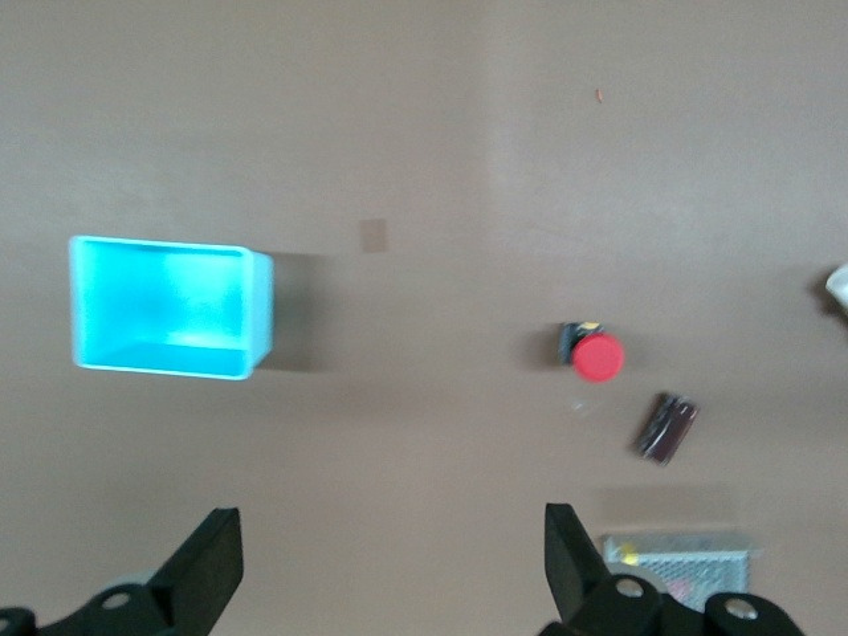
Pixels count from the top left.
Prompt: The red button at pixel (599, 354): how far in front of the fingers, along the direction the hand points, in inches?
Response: approx. 9 in

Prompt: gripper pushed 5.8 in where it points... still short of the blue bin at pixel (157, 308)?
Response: yes

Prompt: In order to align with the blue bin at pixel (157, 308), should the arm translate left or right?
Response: left

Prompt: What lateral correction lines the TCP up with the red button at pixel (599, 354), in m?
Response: 0.14 m to the right

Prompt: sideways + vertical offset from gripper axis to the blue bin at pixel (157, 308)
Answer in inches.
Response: 10 in to the left, 2 in up

